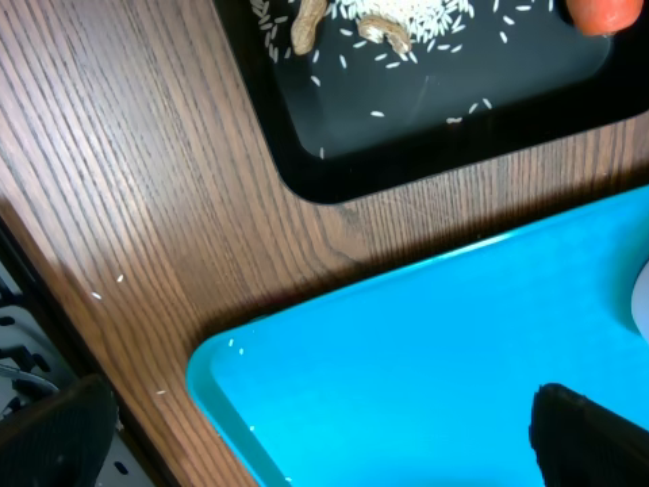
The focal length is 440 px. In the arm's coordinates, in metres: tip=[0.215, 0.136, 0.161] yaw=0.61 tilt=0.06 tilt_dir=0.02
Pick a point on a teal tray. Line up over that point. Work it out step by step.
Teal tray: pixel (367, 390)
Going straight down, the gripper lands at: (309, 167)
Error right in the image: about 0.042 m
Error up in the image: about -0.177 m
Image right, in the arm's axes = (cos(yaw), sin(yaw)) = (cos(0.61), sin(0.61)) = (0.820, 0.573)
Image up, in the arm's axes = (-sin(yaw), cos(yaw)) = (-0.573, 0.820)
Move = error right * image right + error up * image up = 0.042 * (0.820, 0.573) + (-0.177) * (-0.573, 0.820) = (0.136, -0.121) m
Goal = tip + move = (0.215, 0.136) + (0.136, -0.121) = (0.351, 0.015) m
Length of the move = sqrt(0.136^2 + (-0.121)^2) = 0.182 m
Lined up to begin with (within 0.02 m)? 0.182 >= 0.02, so no
